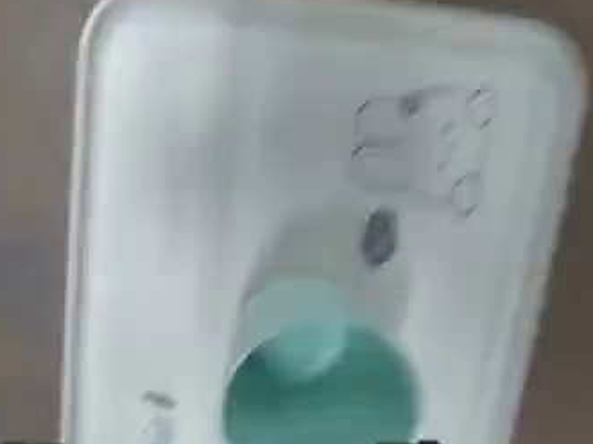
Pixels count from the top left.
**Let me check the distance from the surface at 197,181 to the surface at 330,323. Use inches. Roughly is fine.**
4

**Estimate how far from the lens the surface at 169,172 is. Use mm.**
308

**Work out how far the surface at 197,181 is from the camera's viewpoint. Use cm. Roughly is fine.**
31

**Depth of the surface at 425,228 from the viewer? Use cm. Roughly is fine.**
33

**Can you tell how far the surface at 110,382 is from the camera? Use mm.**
327

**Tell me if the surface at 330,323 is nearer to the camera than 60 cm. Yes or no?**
yes

